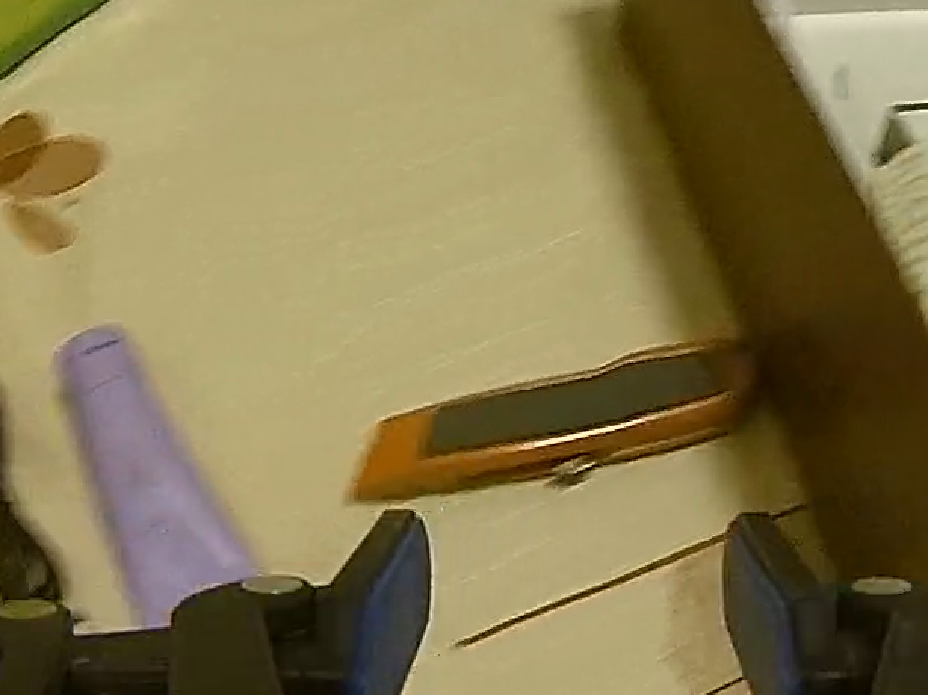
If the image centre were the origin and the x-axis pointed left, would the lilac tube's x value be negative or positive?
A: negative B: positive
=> B
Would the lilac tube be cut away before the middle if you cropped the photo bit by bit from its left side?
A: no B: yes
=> B
